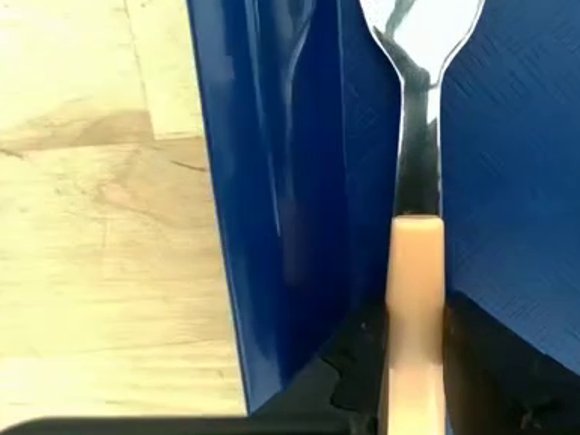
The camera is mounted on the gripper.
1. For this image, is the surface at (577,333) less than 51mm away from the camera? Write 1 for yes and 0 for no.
0
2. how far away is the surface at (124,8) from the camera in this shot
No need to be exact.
~92mm.
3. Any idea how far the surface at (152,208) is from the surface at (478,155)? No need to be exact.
~68mm.
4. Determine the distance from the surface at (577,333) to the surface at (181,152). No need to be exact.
~101mm.
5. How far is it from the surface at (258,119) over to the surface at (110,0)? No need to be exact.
~32mm.
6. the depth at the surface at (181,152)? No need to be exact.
~101mm.
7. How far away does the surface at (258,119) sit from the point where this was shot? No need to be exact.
~91mm.
